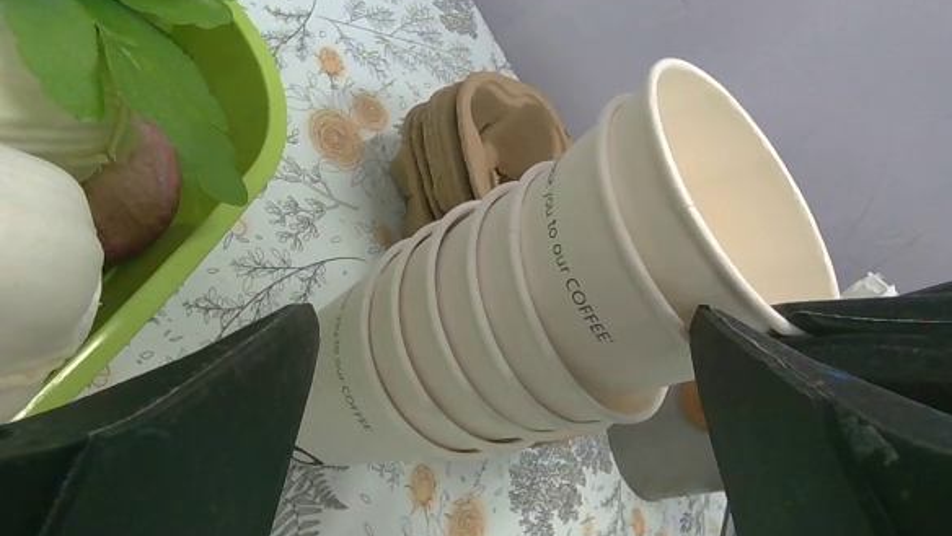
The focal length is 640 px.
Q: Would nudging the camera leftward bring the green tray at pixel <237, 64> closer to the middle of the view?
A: yes
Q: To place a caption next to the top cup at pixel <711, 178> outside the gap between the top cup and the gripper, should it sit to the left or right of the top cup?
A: right
